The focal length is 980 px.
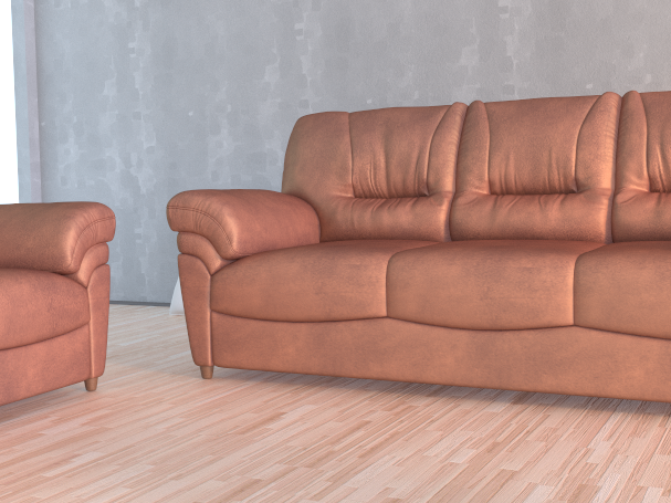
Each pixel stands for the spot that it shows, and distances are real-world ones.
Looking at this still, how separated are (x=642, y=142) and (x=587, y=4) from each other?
1267 mm

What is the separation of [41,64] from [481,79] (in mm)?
2679

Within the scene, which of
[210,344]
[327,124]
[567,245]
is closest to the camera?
[567,245]

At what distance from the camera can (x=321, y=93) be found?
499 centimetres

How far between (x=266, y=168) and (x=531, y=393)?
7.97 feet

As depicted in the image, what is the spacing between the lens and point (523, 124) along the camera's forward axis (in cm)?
359

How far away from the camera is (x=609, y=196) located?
340 cm

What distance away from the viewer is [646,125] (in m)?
3.42

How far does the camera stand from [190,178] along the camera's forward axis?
17.6ft

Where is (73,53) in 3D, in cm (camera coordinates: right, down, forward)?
(-153, -116, 563)

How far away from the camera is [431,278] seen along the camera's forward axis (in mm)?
2962

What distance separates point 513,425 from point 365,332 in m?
0.59

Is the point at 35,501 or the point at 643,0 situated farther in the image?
the point at 643,0

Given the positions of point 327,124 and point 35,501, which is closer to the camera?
point 35,501

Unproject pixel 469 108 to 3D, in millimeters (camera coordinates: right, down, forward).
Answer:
(502, -539, 3754)

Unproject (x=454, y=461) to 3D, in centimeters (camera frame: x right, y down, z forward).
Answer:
(28, 50, 235)

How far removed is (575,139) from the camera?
137 inches

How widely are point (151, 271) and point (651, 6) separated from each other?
2.91 meters

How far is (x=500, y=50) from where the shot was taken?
4.61m

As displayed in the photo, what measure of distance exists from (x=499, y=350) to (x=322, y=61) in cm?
248

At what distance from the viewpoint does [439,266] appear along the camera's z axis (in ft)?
9.72

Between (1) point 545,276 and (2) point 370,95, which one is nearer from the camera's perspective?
(1) point 545,276

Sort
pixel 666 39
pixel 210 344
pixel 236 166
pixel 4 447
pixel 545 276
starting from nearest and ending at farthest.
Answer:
1. pixel 4 447
2. pixel 545 276
3. pixel 210 344
4. pixel 666 39
5. pixel 236 166
